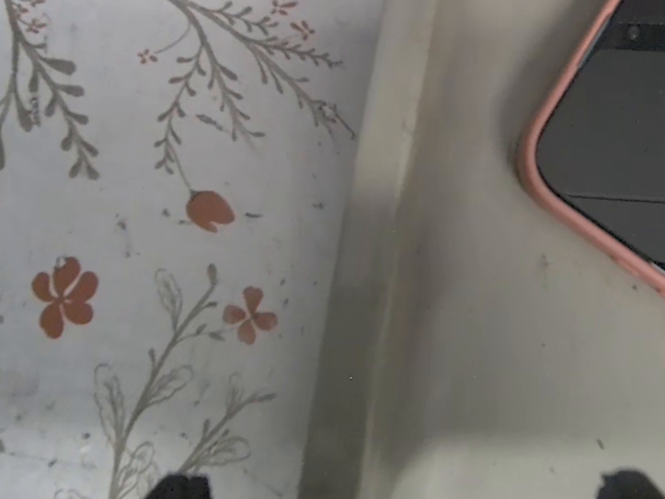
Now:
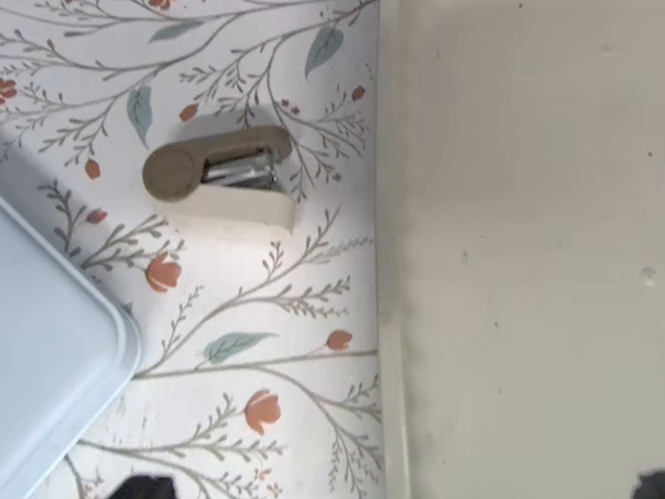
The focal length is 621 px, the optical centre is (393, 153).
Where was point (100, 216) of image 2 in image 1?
out of view
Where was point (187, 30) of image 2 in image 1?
out of view
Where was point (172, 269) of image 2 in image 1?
out of view
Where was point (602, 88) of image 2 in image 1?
out of view
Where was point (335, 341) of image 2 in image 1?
out of view
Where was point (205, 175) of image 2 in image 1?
out of view
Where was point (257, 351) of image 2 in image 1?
out of view
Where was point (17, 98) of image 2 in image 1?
out of view
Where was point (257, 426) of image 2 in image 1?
out of view
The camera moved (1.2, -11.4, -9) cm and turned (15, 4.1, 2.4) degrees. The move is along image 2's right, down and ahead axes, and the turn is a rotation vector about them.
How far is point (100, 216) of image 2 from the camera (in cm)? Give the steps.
Same point in image 1: out of view, so can't triangulate
Estimated depth ≈ 29.3 cm
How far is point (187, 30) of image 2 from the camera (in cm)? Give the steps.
Same point in image 1: out of view, so can't triangulate
Estimated depth ≈ 33.7 cm
